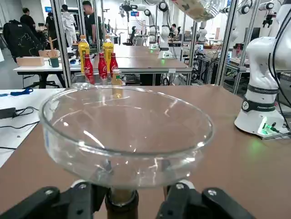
- How far would my fingertips travel in a straight line to get to the funnel at <125, 132>? Write numbers in words.
- Fifty-one millimetres.
